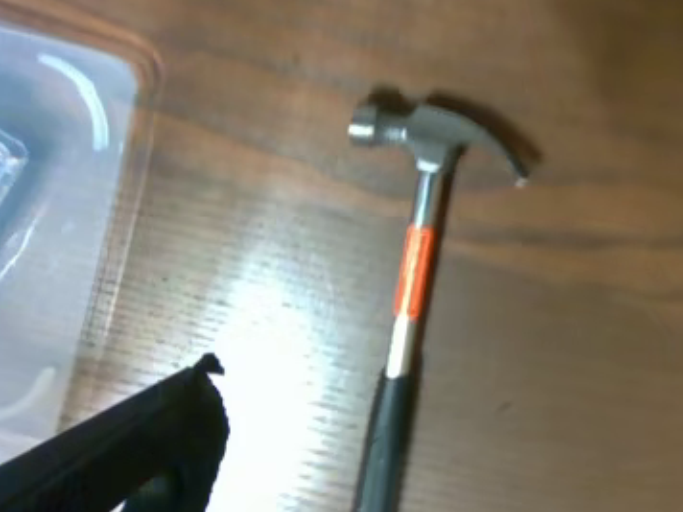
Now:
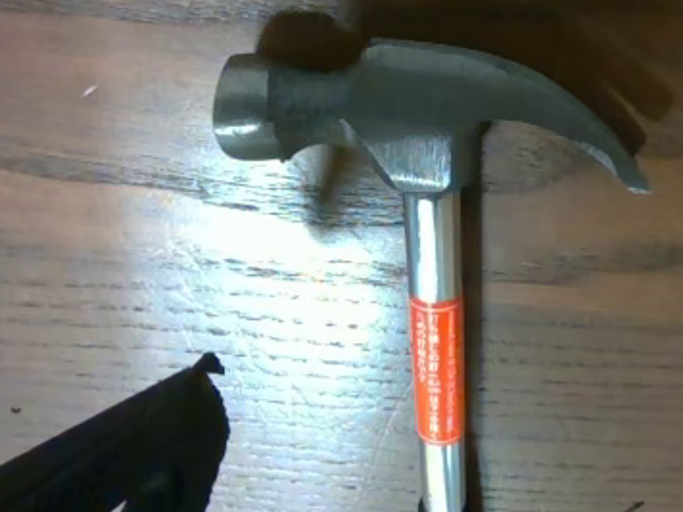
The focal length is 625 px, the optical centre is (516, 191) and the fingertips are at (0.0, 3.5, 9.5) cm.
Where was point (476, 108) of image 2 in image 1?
[460, 137]
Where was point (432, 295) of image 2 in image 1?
[421, 224]
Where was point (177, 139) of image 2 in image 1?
[321, 137]
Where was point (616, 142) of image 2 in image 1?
[517, 168]
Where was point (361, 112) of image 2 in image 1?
[412, 131]
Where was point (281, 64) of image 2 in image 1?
[383, 107]
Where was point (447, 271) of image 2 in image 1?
[430, 215]
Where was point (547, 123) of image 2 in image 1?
[488, 150]
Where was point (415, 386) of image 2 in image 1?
[399, 282]
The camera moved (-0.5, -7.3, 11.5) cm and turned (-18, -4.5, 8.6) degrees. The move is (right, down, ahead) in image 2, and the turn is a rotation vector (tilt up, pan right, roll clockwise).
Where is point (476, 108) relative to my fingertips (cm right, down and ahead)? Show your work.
In image 1: (460, 137)
Lens distortion: small
With the camera's turn undone = (460, 137) rotated by (18, 4.5, -8.6) degrees = (483, -66)
Parallax in y = -66 - 108 = -174 px
Pixels from centre = -66 - 191 = -257 px
Depth = (focal length · move down - pixels from centre · move ahead) / parallax = (625 · (-7.3) - (-257) · 11.5) / (-174) = (-4562.5 - (-2955.5)) / (-174) = -1607 / (-174) = 9.2 cm
Right of the camera = (x - centre x) · depth / focal length = (476 - 516) · 9.2 / 625 = -0.6 cm
Down from the camera = (y - centre y) · depth / focal length = (108 - 191) · 9.2 / 625 = -1.2 cm
Offset = (right, down, depth) - fingertips = (-0.6, -1.2, 9.2) - (0.0, 3.5, 9.5) = (-0.6, -4.7, -0.3) cm
Between the fingers? no
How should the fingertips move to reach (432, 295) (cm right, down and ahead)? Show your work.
In image 1: (421, 224)
Lens distortion: small
With the camera's turn undone = (421, 224) rotated by (18, 4.5, -8.6) degrees = (460, 36)
Parallax in y = 36 - 295 = -259 px
Pixels from centre = 36 - 191 = -155 px
Depth = (focal length · move down - pixels from centre · move ahead) / parallax = (625 · (-7.3) - (-155) · 11.5) / (-259) = (-4562.5 - (-1782.5)) / (-259) = -2780 / (-259) = 10.7 cm
Right of the camera = (x - centre x) · depth / focal length = (432 - 516) · 10.7 / 625 = -1.4 cm
Down from the camera = (y - centre y) · depth / focal length = (295 - 191) · 10.7 / 625 = 1.8 cm
Offset = (right, down, depth) - fingertips = (-1.4, 1.8, 10.7) - (0.0, 3.5, 9.5) = (-1.4, -1.7, 1.2) cm
Between the fingers? no
